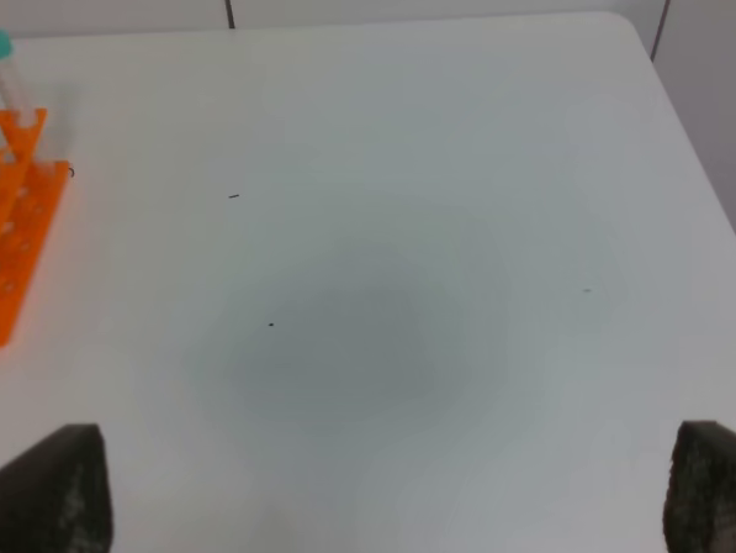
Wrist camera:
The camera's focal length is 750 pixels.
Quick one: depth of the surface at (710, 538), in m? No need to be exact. The camera is 0.11 m from the surface at (710, 538).
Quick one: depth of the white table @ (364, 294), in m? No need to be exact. The camera is 0.43 m from the white table @ (364, 294).
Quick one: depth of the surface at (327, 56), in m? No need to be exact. The camera is 0.60 m from the surface at (327, 56).
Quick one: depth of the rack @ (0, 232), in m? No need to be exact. The camera is 0.41 m from the rack @ (0, 232).
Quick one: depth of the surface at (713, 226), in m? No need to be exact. The camera is 0.47 m from the surface at (713, 226).
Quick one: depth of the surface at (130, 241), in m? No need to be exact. The camera is 0.46 m from the surface at (130, 241).
